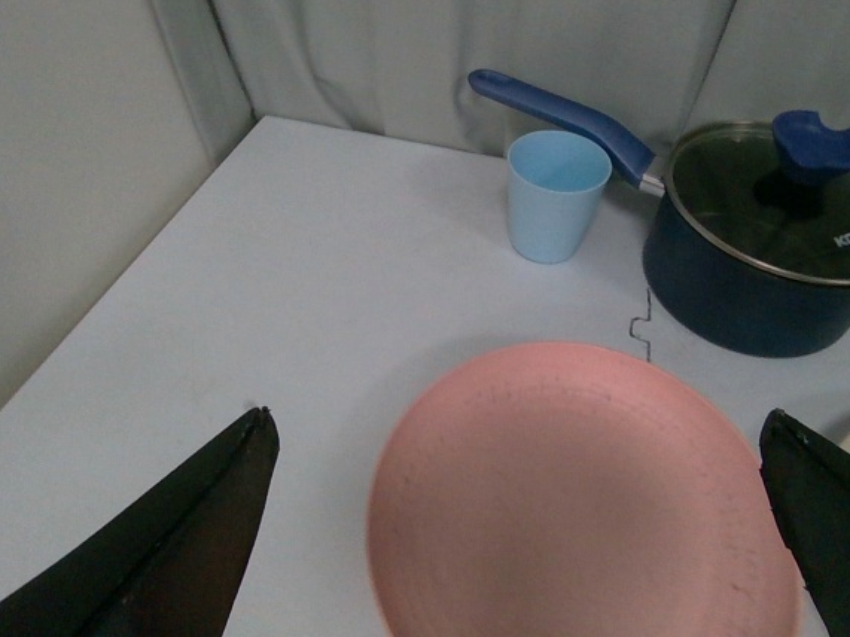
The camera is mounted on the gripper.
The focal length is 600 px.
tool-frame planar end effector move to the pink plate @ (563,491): Right 6 cm, down 21 cm.
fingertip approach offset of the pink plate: 17 cm.
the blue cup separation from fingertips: 40 cm.
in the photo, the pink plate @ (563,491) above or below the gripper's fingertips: Below.
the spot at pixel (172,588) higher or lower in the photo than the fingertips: Lower.
